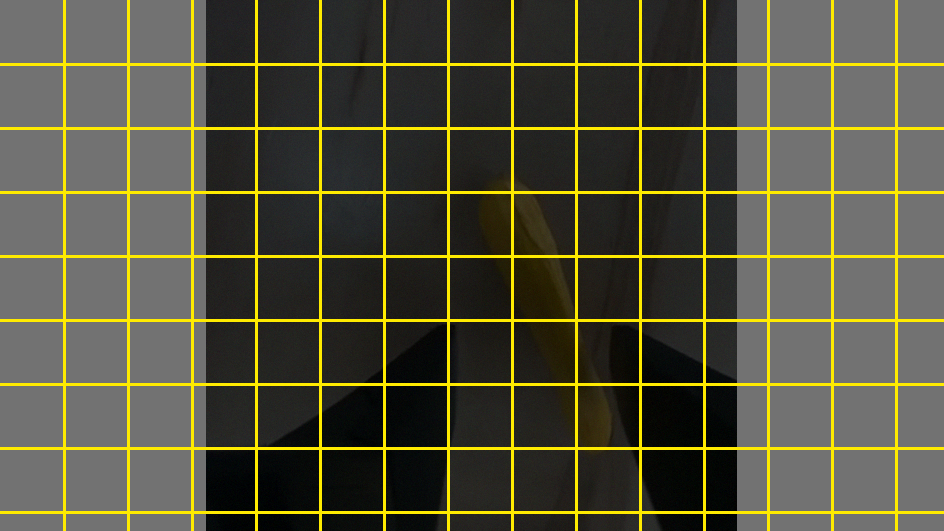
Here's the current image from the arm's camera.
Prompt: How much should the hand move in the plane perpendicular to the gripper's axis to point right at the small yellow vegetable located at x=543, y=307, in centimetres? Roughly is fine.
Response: Jog 0 cm to the left and 1 cm up.

